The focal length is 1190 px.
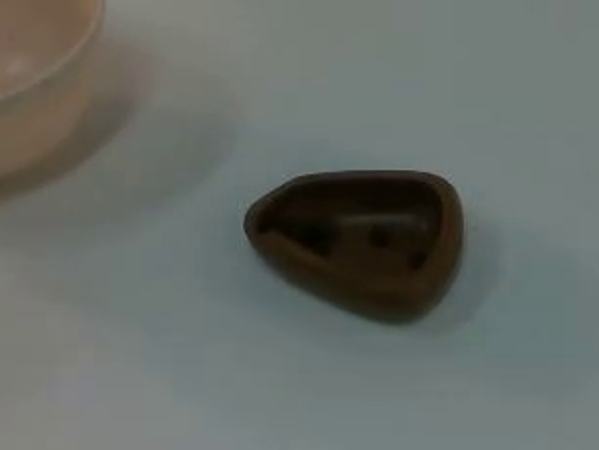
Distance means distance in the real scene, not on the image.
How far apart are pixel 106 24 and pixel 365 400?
0.287 meters

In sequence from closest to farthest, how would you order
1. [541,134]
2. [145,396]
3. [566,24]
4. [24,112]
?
[145,396] → [24,112] → [541,134] → [566,24]

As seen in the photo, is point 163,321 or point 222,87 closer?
point 163,321

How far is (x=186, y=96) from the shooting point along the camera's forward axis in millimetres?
611

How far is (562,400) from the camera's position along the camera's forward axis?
0.462 m

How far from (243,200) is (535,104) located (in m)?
0.154

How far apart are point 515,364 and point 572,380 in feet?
0.078

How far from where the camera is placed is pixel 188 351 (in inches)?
19.51

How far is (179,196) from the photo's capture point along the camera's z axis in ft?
1.840

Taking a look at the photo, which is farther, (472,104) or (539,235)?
(472,104)

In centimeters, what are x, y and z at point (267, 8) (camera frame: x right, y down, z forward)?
(-1.7, -11.6, 66.0)

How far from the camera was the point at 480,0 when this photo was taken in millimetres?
654

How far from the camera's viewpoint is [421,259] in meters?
0.510

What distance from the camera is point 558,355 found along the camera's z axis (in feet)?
1.569

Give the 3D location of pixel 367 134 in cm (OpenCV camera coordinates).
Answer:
(3.3, -4.4, 58.3)

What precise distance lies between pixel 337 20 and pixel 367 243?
170mm

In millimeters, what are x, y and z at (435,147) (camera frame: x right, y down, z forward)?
(65, -37, 573)

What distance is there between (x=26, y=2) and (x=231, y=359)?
23.0 cm

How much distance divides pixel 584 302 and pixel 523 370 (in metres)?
0.046

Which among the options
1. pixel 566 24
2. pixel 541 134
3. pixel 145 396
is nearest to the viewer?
pixel 145 396

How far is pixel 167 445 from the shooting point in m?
0.462

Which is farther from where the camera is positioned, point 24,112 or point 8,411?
point 24,112

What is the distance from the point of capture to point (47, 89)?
0.524m
